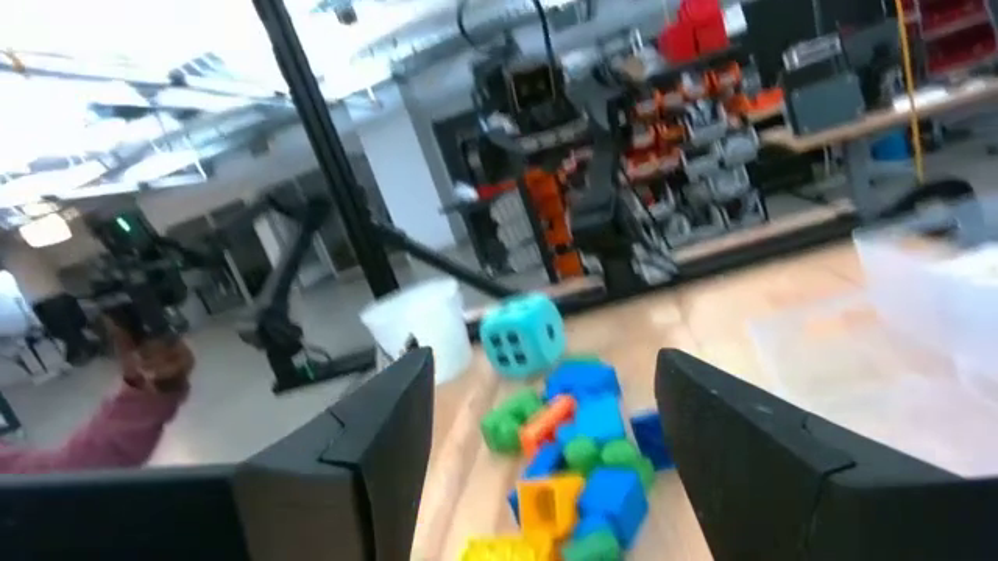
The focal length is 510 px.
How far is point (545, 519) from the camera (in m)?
0.339
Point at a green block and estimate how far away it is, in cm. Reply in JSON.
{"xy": [580, 452], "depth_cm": 38.4}
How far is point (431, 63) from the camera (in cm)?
460.8
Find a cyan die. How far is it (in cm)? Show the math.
Pixel: (521, 332)
Endpoints: (486, 351), (561, 321)
Size in the image = √((561 − 486)² + (351 − 321)²) = 81 px
True size ≈ 10.3 cm
Depth = focal length × true size / size in the image = 510 × 10.3 / 81 = 64.9 cm
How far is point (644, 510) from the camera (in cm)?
34.7
